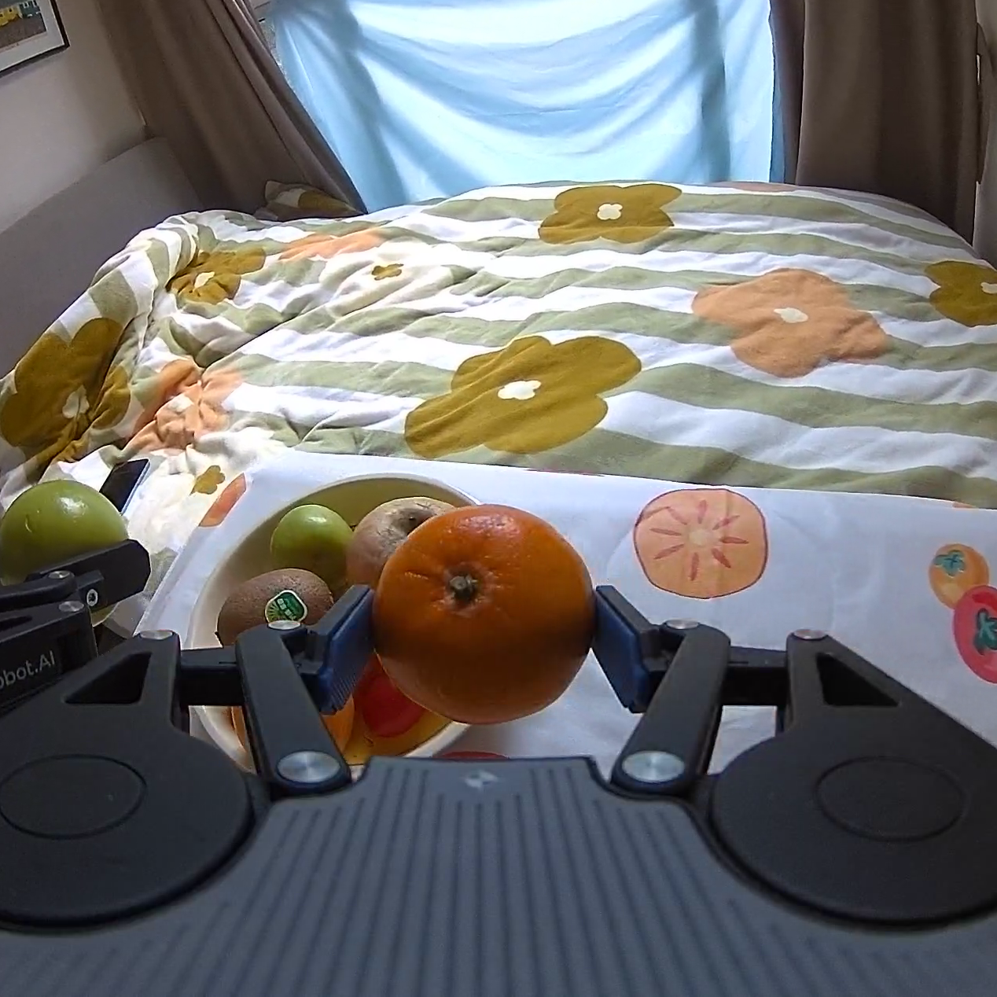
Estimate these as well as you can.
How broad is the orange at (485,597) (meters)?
around 0.048 meters
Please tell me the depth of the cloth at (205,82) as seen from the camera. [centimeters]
around 128.4 centimeters
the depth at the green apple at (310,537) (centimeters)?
around 32.3 centimeters
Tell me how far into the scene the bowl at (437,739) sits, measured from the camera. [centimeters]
around 22.0 centimeters
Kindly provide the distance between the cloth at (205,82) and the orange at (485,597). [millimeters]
around 1785 millimeters
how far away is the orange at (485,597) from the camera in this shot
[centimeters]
around 11.7 centimeters
